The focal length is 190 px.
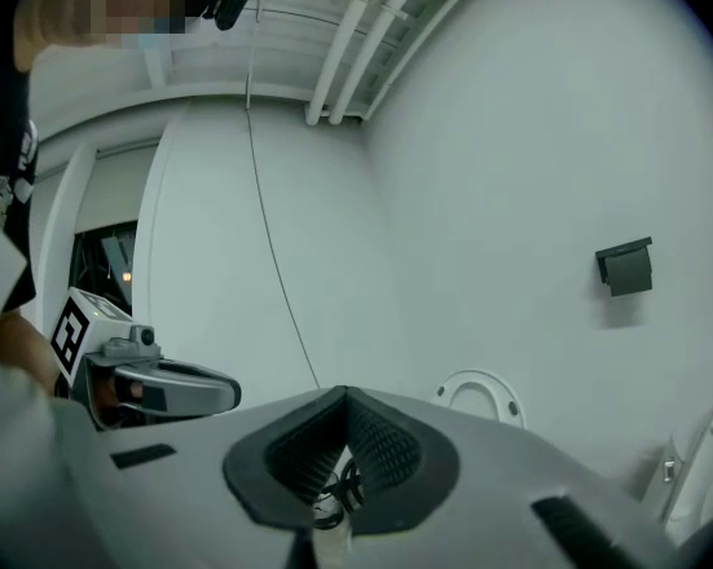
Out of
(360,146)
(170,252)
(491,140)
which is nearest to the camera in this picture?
(491,140)

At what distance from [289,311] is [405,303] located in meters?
0.748

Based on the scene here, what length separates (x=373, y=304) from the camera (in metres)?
1.194

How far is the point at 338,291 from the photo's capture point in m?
1.111

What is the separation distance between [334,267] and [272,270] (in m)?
0.354

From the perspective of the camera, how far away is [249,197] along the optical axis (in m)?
1.000

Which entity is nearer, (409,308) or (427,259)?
(427,259)

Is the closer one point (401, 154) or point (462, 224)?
point (462, 224)

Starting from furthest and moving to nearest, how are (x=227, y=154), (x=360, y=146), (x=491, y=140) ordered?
(x=360, y=146), (x=227, y=154), (x=491, y=140)

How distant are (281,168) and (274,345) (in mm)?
1100

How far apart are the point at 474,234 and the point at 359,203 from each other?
0.803m

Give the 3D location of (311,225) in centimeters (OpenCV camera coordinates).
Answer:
(-27.0, -35.6, 113.1)

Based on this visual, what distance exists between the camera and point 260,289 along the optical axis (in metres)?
0.931

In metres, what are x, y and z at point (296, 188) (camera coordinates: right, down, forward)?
(-0.374, -0.619, 1.145)

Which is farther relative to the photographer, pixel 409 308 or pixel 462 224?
pixel 409 308

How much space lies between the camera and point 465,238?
865 millimetres

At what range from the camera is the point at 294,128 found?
49.26 inches

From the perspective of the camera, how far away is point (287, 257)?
102.7 centimetres

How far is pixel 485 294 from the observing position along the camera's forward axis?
79.4cm

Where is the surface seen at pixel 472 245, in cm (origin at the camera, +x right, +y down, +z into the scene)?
(54.0, -18.4, 83.3)

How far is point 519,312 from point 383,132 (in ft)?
4.859

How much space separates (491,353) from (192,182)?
1.829 m

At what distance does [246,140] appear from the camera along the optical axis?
1062mm
